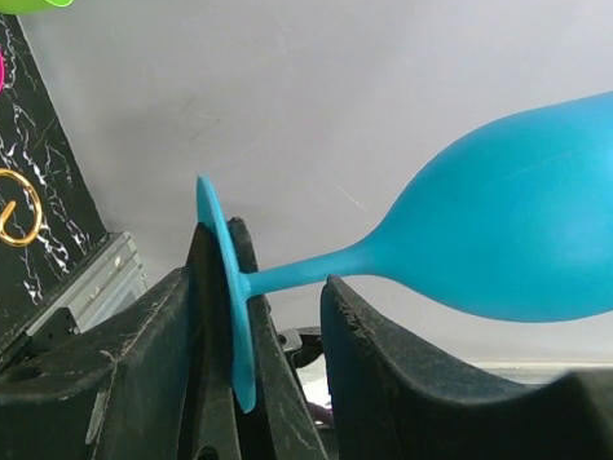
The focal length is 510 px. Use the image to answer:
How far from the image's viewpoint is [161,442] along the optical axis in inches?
3.91

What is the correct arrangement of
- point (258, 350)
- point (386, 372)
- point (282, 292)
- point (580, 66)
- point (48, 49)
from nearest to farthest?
point (386, 372) → point (258, 350) → point (580, 66) → point (48, 49) → point (282, 292)

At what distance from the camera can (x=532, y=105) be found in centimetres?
60.8

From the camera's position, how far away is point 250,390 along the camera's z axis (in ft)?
0.581

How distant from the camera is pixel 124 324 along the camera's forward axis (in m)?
0.096

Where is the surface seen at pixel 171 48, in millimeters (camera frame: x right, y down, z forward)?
(-179, -241, 651)

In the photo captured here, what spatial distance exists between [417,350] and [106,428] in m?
0.052

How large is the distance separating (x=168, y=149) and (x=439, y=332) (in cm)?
50.6

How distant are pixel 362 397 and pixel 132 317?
0.159 ft

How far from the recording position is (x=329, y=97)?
25.50 inches

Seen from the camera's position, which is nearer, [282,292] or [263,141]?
[263,141]

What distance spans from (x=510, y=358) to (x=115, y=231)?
66.5 centimetres

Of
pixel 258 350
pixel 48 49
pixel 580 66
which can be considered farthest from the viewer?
pixel 48 49

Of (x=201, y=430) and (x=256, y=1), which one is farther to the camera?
(x=256, y=1)

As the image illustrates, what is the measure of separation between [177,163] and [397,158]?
1.041 ft

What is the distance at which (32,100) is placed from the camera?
0.650m

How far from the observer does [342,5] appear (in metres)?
0.589

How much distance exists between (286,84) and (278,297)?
360 millimetres

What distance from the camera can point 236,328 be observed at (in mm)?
165

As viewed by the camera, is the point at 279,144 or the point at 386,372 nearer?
the point at 386,372

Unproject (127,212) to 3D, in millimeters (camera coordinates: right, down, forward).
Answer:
(-292, -28, 805)

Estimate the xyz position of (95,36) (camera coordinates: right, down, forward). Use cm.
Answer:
(-28.9, -26.5, 66.0)

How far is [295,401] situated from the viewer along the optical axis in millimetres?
185
